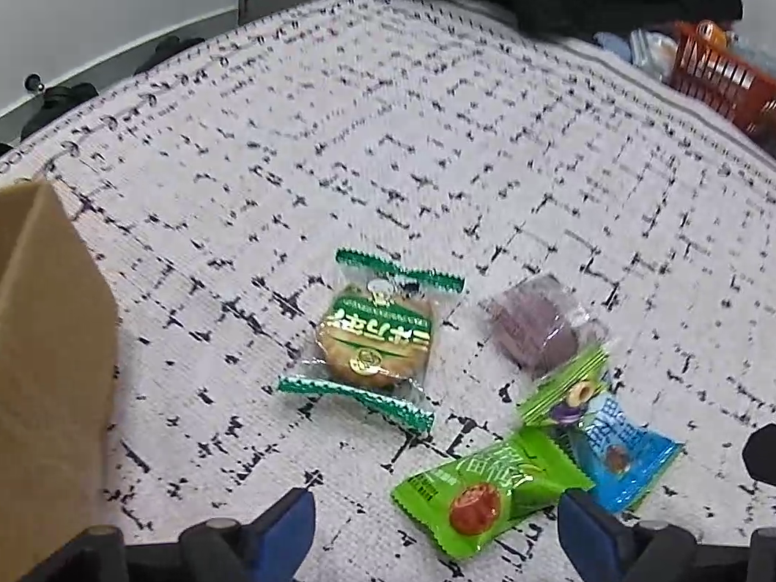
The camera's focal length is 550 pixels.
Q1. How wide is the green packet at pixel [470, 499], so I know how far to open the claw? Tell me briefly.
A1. Around 32 millimetres across.

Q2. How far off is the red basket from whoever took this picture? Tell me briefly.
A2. It's 421 millimetres away.

